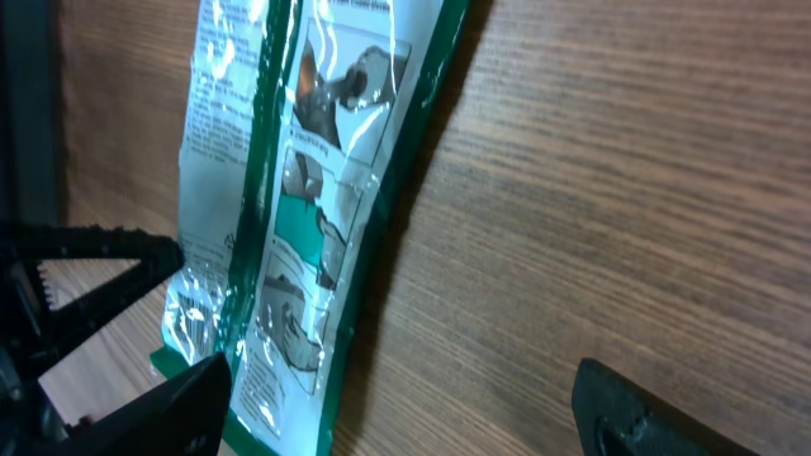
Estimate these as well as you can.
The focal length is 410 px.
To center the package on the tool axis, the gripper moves 29 millimetres to the left and 62 millimetres up.
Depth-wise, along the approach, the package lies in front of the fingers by 81 millimetres.
